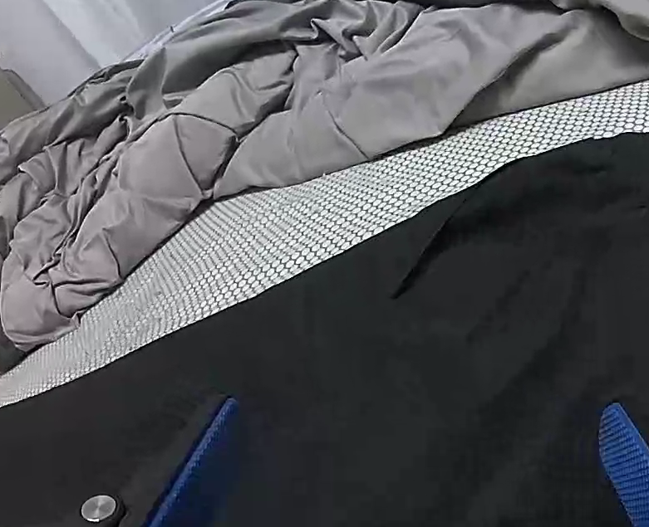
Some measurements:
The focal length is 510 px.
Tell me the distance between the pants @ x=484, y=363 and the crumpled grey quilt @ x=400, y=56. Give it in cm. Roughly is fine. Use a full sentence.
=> In the real scene, the pants @ x=484, y=363 and the crumpled grey quilt @ x=400, y=56 are separated by 40 cm, point to point.
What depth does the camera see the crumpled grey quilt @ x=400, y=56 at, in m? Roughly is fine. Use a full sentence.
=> Looking through the camera, the crumpled grey quilt @ x=400, y=56 is about 0.52 m away.
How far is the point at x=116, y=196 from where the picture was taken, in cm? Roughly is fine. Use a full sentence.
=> Along the camera's viewing axis, the point at x=116, y=196 is 68 cm out.
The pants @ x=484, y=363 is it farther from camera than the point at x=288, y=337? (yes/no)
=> No
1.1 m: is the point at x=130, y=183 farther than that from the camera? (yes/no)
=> No
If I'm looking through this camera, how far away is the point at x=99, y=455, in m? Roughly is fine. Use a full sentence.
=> The distance between the lens and the point at x=99, y=455 is 0.35 m.
